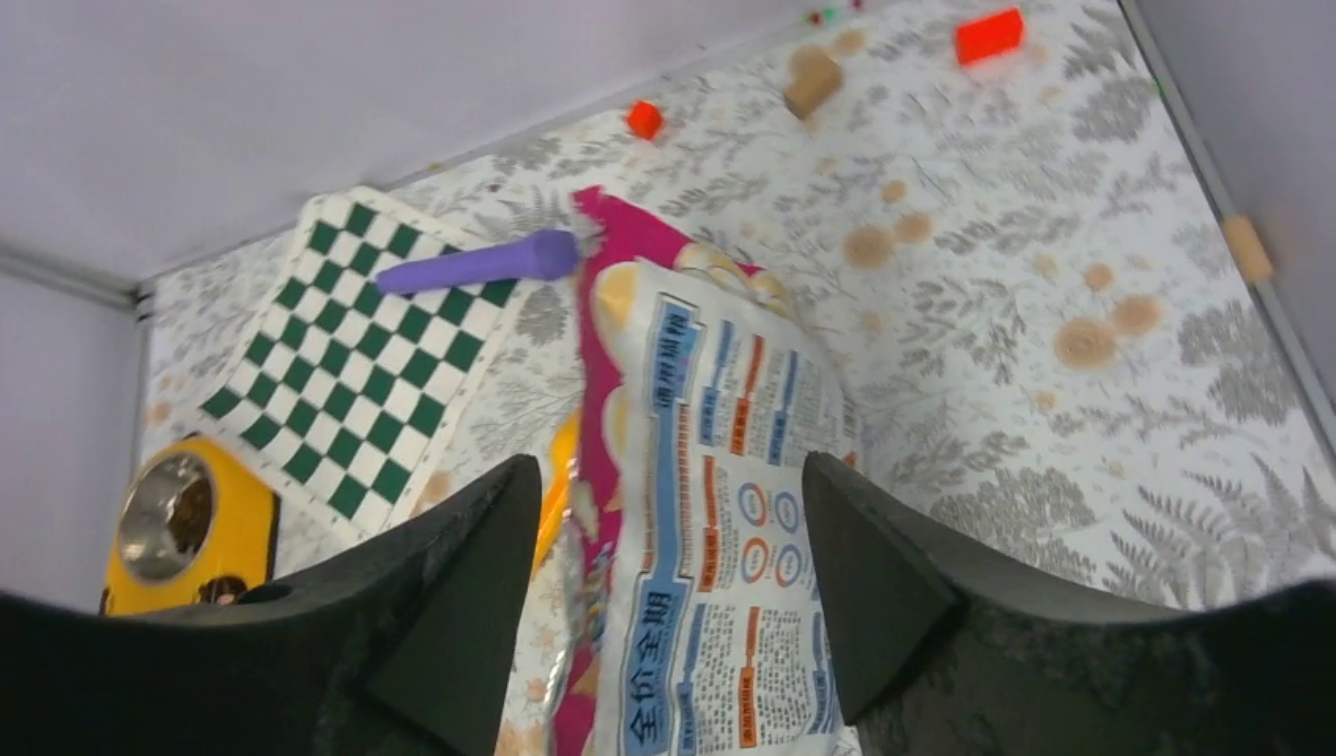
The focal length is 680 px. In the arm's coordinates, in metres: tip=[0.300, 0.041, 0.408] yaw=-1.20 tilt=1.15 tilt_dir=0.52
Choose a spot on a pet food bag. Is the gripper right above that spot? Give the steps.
Pet food bag: pixel (716, 400)
Spot straight below the gripper: (847, 536)
Gap right in the image ≈ -0.045 m
Gap up in the image ≈ 0.065 m
Image right, in the arm's axes = (cos(yaw), sin(yaw)) = (cos(-1.20), sin(-1.20)) = (0.362, -0.932)
Image up, in the arm's axes = (-sin(yaw), cos(yaw)) = (0.932, 0.362)
Move = gap right × image right + gap up × image up = -0.045 × (0.362, -0.932) + 0.065 × (0.932, 0.362) = (0.044, 0.065) m
Goal = tip + move = (0.300, 0.041) + (0.044, 0.065) = (0.344, 0.106) m
Distance to move = √(0.044² + 0.065²) = 0.078 m
Lined up (within 0.02 m)? 0.078 ≥ 0.02, so no
